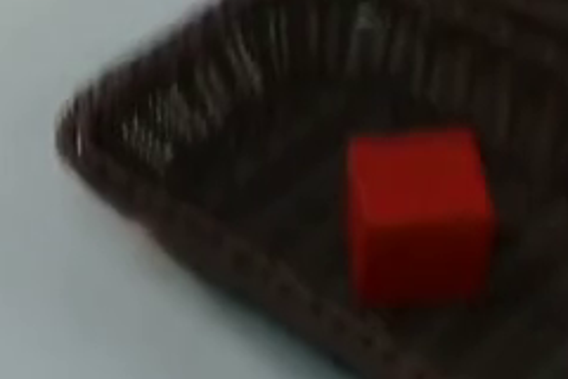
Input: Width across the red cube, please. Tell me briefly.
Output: Around 5.4 cm across.
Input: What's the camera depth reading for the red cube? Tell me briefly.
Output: That's 55.4 cm.
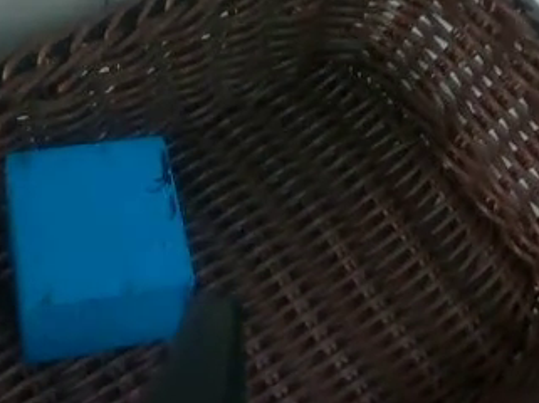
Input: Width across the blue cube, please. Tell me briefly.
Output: Around 5.0 cm across.
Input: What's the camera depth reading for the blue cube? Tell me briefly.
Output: That's 30.2 cm.
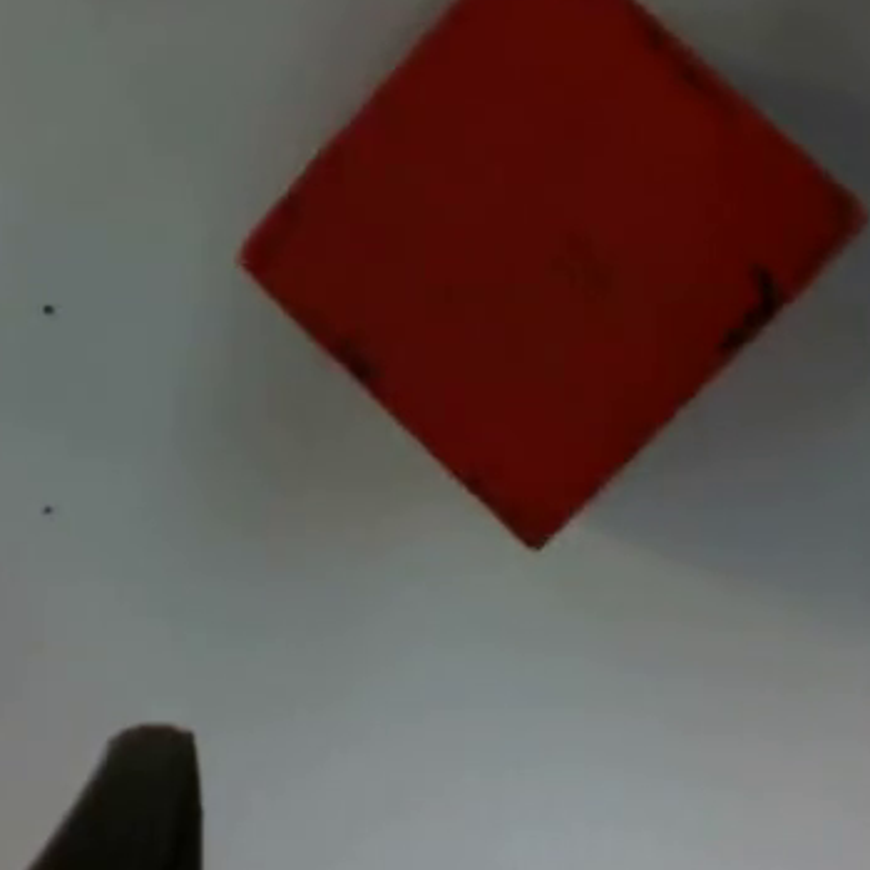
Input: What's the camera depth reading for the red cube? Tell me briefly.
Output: That's 16.5 cm.
